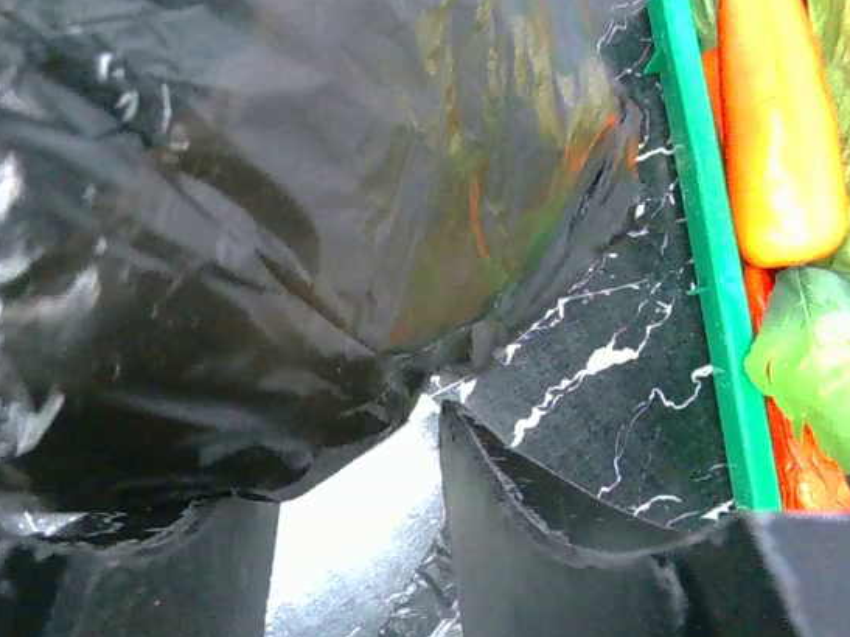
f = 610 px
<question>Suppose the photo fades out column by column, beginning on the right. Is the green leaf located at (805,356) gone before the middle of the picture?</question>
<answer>Yes.</answer>
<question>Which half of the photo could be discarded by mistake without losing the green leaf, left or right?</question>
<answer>Left.</answer>
